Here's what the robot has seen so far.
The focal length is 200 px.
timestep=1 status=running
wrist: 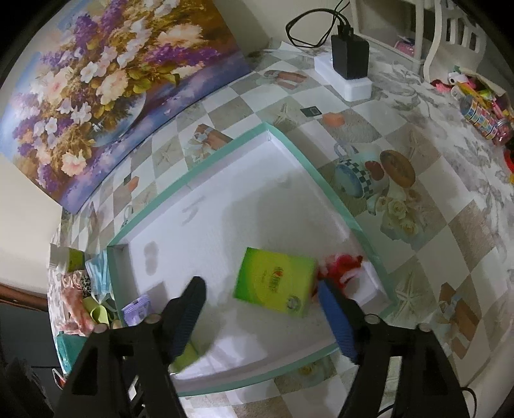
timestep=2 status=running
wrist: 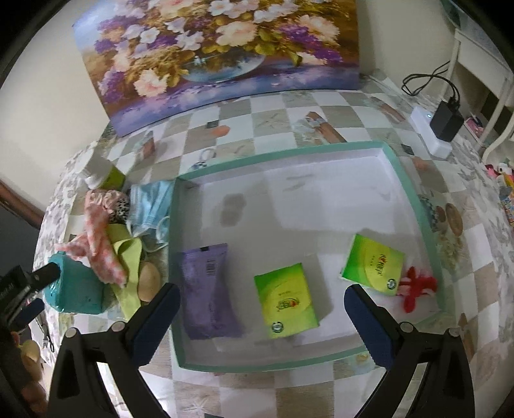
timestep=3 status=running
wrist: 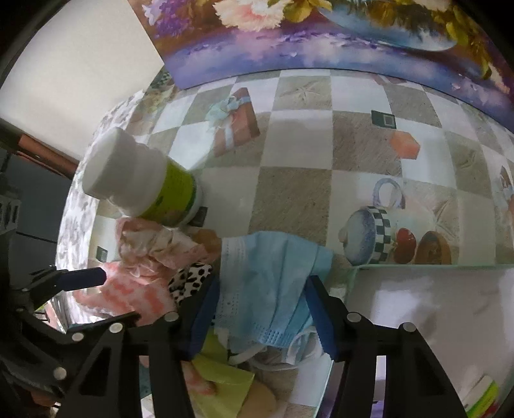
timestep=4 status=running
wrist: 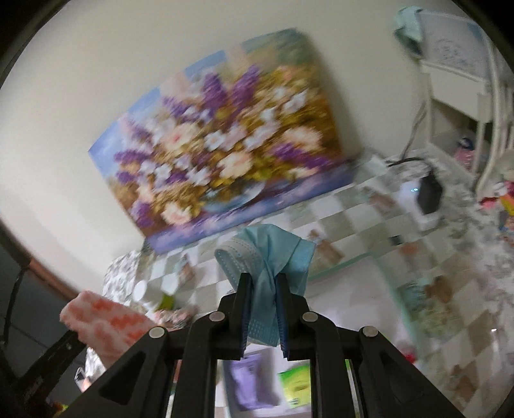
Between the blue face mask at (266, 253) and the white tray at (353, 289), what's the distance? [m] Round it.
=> 0.24
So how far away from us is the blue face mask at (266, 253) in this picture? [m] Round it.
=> 0.12
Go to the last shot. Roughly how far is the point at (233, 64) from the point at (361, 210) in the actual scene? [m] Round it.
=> 0.40
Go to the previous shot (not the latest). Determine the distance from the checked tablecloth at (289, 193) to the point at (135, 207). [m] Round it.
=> 0.12
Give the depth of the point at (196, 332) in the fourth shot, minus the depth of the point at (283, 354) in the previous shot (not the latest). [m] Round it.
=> -0.06
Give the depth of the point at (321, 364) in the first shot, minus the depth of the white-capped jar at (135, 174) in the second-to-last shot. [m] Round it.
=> 0.04
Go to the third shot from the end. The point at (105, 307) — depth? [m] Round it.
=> 0.21
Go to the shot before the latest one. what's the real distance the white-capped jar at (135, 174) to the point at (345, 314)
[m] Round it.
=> 0.14
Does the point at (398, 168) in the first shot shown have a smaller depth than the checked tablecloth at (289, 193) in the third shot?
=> no
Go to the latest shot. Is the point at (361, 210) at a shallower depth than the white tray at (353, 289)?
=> no
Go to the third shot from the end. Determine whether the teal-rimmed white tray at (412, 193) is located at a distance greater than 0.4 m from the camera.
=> no
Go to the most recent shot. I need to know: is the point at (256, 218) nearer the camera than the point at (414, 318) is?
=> no
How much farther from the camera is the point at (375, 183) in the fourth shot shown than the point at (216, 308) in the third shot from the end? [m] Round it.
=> 0.24
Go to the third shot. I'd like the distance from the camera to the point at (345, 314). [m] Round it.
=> 0.07
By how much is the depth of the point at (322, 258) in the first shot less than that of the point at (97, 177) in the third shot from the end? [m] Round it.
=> 0.05
